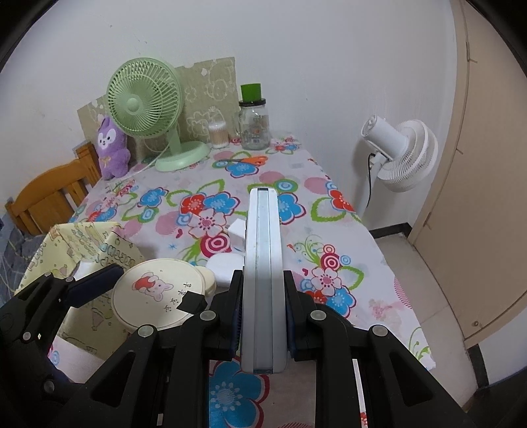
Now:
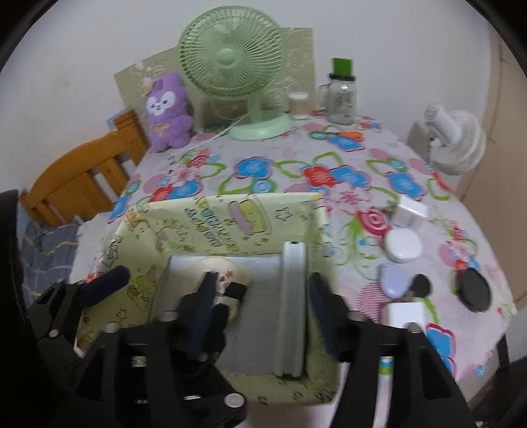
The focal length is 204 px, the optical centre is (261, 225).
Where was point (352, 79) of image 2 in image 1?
[262, 103]
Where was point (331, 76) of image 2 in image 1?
[240, 103]
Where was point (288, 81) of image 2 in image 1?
[212, 111]
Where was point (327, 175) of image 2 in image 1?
[199, 203]
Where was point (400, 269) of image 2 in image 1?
hidden
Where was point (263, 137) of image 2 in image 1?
[177, 168]
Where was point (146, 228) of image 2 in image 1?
[61, 239]
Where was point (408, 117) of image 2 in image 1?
[350, 134]
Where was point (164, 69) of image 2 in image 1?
hidden
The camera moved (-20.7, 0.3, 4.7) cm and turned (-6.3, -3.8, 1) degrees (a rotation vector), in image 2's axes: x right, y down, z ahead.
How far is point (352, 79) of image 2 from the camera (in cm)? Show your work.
Same point in image 1: (262, 103)
Lens distortion: too large to triangulate
Estimated depth ≈ 36.9 cm
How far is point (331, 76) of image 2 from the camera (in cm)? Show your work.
Same point in image 1: (240, 103)
Lens distortion: too large to triangulate
Estimated depth ≈ 38.2 cm
